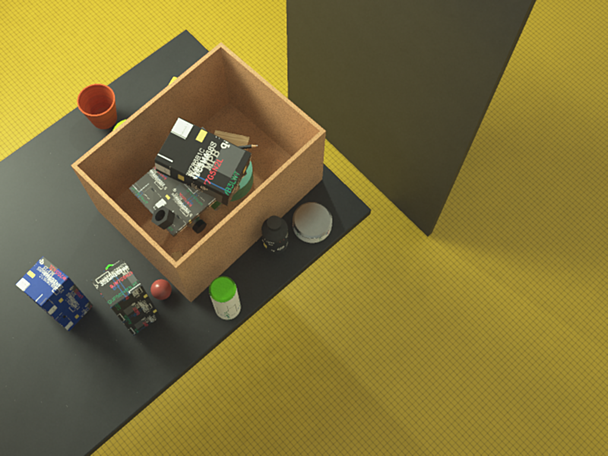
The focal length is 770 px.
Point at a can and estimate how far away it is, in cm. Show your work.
Location: (225, 297)
Opposite edges: (212, 302), (237, 293)
Apparent span = sqrt((237 - 212)^2 + (302 - 293)^2) = 27 px
True span: about 5.1 cm
Distance from the camera = focal length * true span / apparent span = 770 * 5.1 / 27 = 145.4 cm
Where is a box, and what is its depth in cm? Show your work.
Location: (202, 161)
Opposite edges: (164, 142), (240, 180)
Apparent span = sqrt((240 - 164)^2 + (180 - 142)^2) = 85 px
True span: about 16.6 cm
Distance from the camera = focal length * true span / apparent span = 770 * 16.6 / 85 = 150.4 cm
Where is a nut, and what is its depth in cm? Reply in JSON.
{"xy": [159, 216], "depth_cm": 150.6}
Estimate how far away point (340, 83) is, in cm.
220.2
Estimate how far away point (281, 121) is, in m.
1.63
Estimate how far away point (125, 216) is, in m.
1.44
